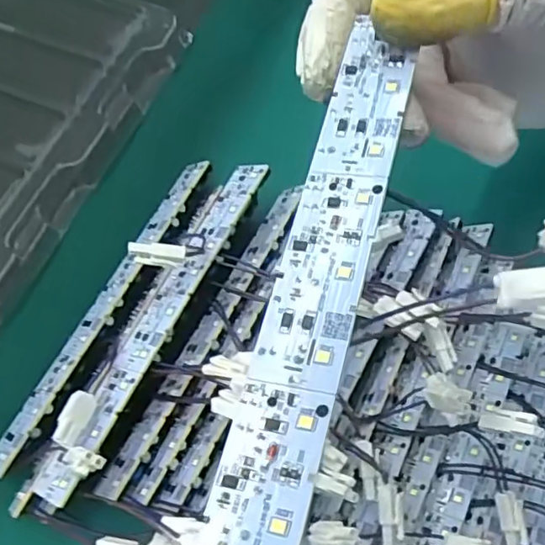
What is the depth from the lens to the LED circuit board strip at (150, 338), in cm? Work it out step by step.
Edges: (254, 165), (43, 503)
Real span across the line of sight ≈ 19.7 cm
Apparent span = √((254 − 43)² + (503 − 165)²) = 398 px
Focal length ≈ 580 px
Distance = focal length × real span / apparent span = 580 × 19.7 / 398 = 28.7 cm
